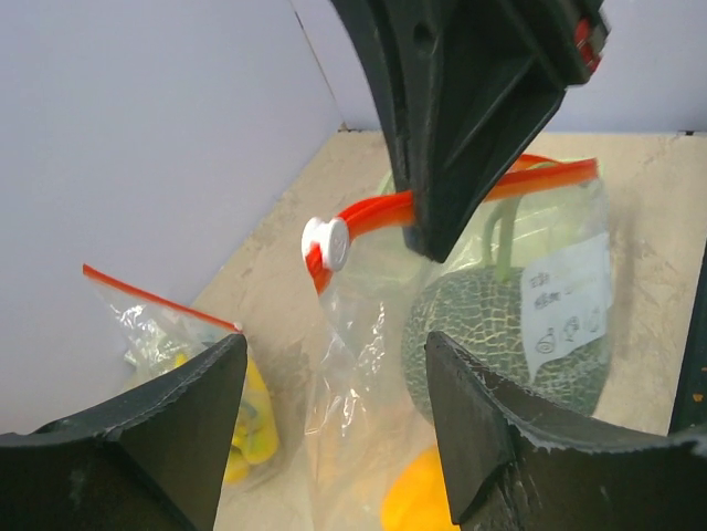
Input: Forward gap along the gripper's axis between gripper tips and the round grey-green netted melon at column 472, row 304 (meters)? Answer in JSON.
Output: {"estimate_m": 0.054}
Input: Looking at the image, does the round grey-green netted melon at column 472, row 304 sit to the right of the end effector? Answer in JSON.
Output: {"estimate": true}
